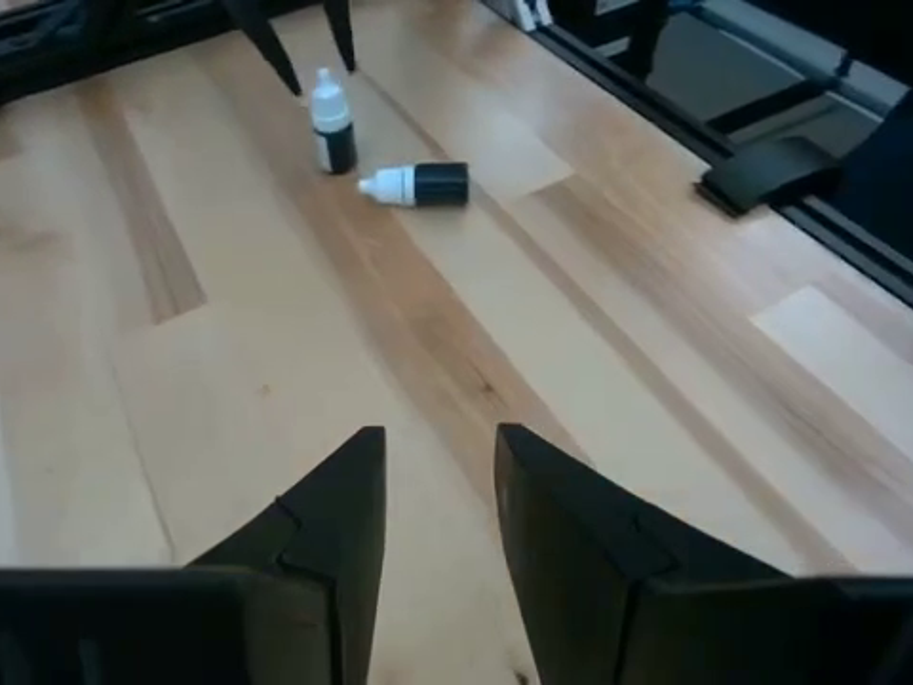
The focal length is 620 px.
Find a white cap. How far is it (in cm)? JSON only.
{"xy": [331, 111], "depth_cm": 27.4}
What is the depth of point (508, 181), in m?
0.289
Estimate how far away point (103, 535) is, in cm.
20.0
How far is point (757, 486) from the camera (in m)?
0.194
